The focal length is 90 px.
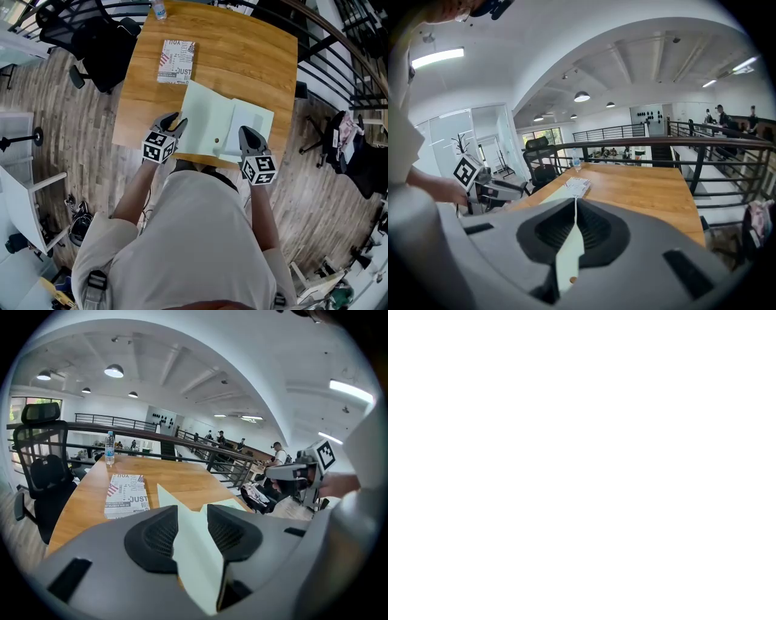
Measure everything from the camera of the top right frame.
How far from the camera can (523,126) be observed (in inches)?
187.59

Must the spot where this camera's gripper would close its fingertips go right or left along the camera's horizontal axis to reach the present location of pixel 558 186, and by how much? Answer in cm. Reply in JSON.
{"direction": "left", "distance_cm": 14.3}

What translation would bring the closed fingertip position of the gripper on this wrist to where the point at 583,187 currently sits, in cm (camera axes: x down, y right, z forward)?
(16.6, 4.5, 47.8)

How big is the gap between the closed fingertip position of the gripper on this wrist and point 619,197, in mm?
485

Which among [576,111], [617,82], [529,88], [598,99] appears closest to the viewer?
[529,88]

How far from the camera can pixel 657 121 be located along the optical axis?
5231 mm

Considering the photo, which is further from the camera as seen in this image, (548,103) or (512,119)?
(548,103)

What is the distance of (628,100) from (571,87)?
3680mm

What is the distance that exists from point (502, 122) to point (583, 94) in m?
2.612

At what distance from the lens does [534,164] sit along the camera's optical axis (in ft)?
4.345

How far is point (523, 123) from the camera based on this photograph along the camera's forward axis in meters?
4.707

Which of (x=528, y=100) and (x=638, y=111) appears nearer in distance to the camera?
(x=528, y=100)

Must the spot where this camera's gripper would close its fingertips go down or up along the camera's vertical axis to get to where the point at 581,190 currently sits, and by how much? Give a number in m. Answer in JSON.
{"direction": "down", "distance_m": 0.175}

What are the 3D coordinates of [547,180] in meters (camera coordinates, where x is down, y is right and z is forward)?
(0.409, -0.477, 1.387)

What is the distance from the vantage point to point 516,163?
2.469 m

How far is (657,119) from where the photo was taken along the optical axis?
519.5 cm

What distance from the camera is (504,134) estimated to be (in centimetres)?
249.1

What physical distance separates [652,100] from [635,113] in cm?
182.3

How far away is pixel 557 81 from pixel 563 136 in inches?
183.80

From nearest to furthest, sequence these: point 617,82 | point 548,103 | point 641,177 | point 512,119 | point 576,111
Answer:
1. point 641,177
2. point 512,119
3. point 617,82
4. point 548,103
5. point 576,111

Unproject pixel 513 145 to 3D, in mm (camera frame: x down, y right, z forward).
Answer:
(-258, -1727, 2203)

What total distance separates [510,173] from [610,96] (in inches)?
285.76

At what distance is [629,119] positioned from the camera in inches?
216.79

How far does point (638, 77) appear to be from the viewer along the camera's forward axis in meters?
3.619

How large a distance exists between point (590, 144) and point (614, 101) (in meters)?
5.928

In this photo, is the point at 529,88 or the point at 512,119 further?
the point at 512,119

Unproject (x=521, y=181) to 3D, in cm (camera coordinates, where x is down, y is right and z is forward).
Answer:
(91.9, -191.0, 277.3)
